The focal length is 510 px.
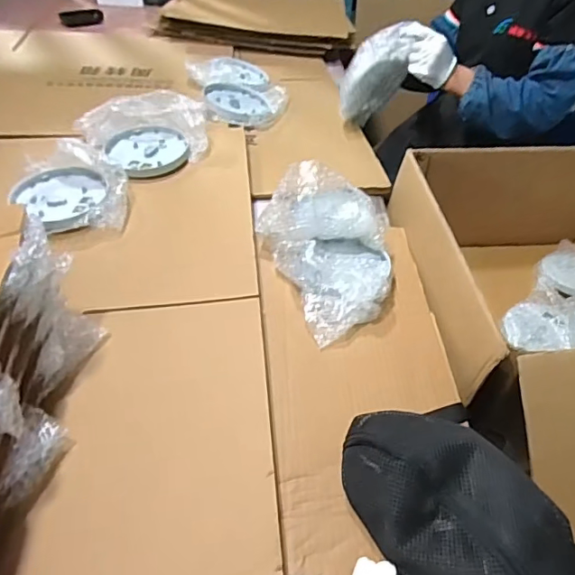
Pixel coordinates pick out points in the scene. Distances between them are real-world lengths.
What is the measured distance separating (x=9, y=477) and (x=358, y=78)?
0.86 m

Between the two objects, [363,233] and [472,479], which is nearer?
[472,479]

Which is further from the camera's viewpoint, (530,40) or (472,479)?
(530,40)

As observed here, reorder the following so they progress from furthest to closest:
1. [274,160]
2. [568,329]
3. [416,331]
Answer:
[274,160] → [568,329] → [416,331]

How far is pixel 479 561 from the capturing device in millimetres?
388

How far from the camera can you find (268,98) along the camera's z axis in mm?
1095

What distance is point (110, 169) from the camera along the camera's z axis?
2.619 ft

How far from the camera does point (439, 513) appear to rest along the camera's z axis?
0.43 meters

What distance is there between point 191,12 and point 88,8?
285 mm

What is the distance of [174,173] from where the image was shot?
867 mm

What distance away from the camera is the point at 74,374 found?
0.58m

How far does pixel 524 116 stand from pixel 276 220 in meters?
0.57

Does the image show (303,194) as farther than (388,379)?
Yes

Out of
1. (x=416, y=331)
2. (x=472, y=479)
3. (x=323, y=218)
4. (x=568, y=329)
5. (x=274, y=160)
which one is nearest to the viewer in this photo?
(x=472, y=479)

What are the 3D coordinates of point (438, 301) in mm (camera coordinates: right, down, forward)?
(208, 19, 676)

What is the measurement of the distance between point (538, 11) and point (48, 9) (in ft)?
3.85

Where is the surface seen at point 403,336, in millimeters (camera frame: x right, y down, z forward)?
(154, 65, 648)

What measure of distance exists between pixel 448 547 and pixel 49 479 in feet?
1.22

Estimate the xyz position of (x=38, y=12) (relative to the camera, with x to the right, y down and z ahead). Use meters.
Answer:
(-0.606, -0.673, 1.399)

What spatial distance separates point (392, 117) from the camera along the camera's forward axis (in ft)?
5.04

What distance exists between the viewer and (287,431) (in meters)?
0.54

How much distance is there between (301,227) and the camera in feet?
2.39

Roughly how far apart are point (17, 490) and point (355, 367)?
36.3cm
